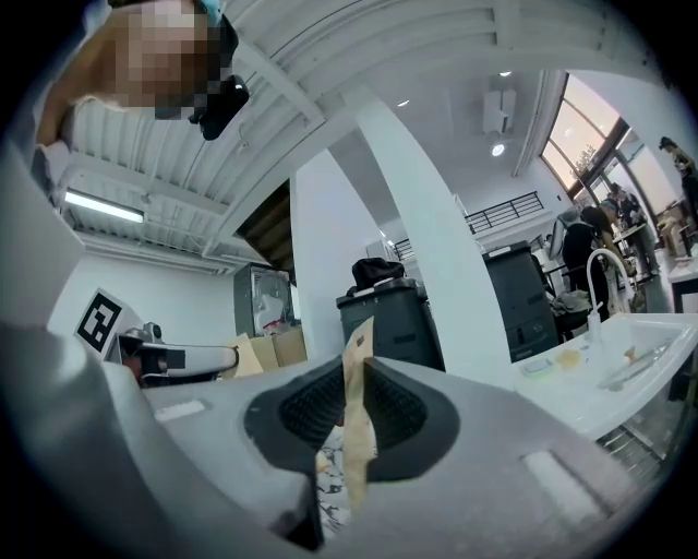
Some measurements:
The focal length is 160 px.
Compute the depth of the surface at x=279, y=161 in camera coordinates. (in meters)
I'd say 1.285m.
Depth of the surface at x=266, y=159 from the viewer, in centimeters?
The camera is 135.2cm from the surface at x=266, y=159.
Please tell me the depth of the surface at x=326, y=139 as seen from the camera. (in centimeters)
The camera is 119.1cm from the surface at x=326, y=139.
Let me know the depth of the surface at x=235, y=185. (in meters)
The depth is 1.574m.
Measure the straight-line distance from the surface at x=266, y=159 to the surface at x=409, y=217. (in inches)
The distance is about 64.2in.
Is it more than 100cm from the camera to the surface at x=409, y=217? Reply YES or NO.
NO
